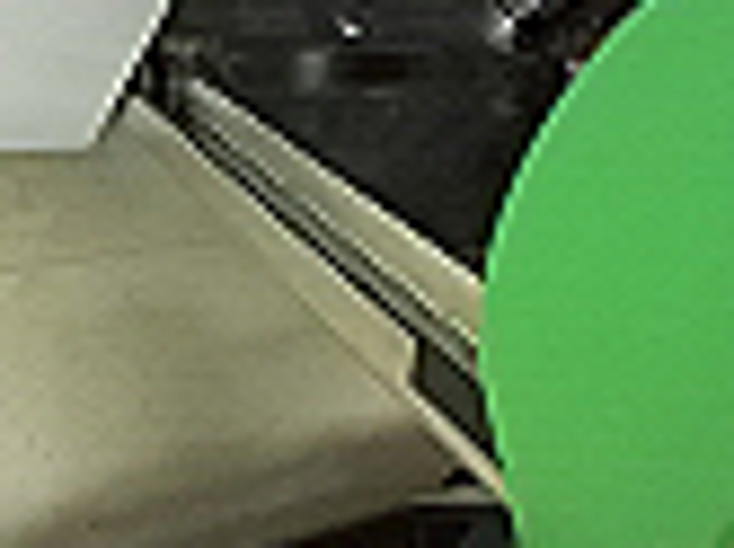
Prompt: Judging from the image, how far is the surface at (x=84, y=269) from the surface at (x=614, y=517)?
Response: around 87.2 cm

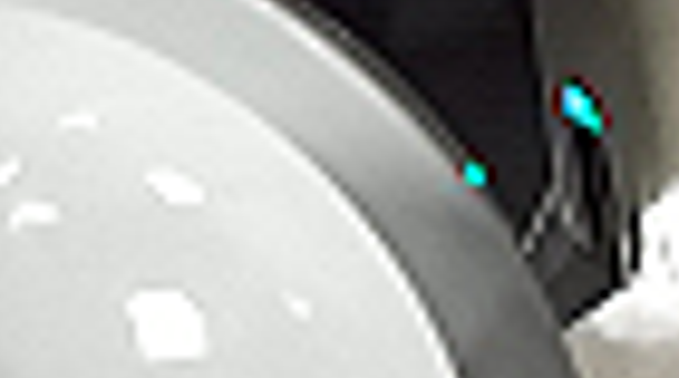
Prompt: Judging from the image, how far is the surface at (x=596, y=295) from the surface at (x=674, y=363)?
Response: around 24.8 cm

